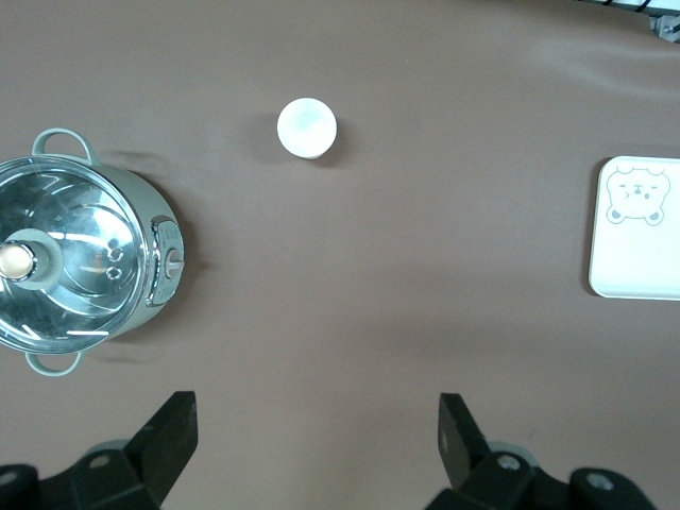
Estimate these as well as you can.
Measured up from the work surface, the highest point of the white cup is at 8 cm.
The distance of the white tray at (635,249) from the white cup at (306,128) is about 55 cm.
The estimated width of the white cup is 8 cm.
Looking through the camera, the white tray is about 65 cm away.
